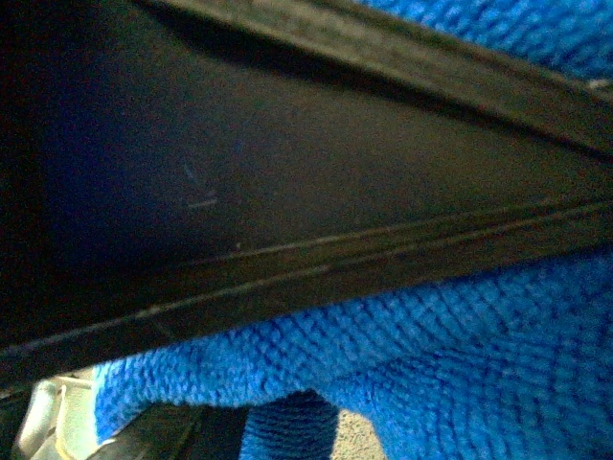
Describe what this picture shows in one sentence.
A close-up view shows a dark, scuffed panel with raised edges in front of bright blue textured cloth, with a few partly visible items at the lower left.
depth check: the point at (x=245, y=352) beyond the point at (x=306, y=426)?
no
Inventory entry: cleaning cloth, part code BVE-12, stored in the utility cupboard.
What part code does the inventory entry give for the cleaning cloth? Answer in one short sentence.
The part code is BVE-12.
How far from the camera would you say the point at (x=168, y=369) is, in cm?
approx. 6.7 cm
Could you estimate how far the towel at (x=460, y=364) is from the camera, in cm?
approx. 6.3 cm
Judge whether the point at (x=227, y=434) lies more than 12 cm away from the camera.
no
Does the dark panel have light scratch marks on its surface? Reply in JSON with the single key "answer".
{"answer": "yes"}
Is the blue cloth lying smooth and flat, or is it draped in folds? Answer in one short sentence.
The blue cloth is draped in loose folds.
